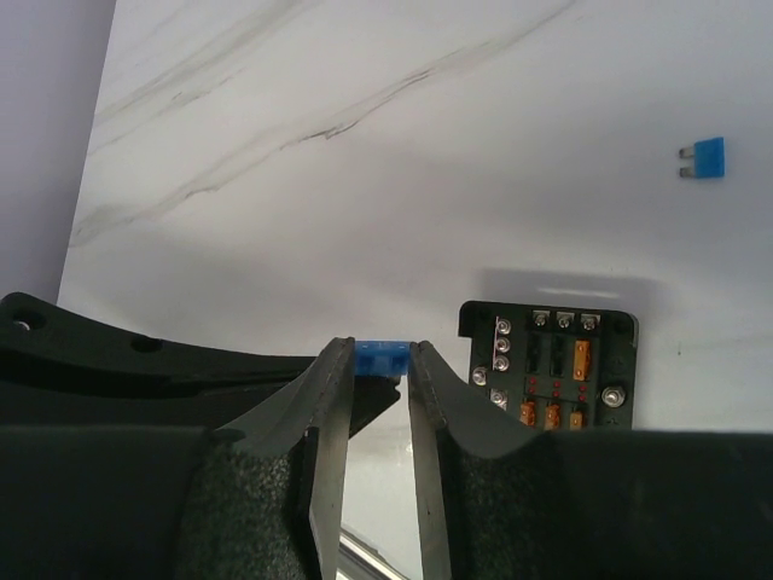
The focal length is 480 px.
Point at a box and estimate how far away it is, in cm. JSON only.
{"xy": [550, 366], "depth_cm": 24.4}
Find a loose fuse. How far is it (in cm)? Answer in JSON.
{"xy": [703, 158], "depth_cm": 23.0}
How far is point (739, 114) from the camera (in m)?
0.225
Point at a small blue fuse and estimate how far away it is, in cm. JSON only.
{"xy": [377, 355], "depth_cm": 14.8}
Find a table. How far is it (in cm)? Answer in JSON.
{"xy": [364, 181], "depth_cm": 34.3}
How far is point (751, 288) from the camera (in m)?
0.220
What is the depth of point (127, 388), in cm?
14.4
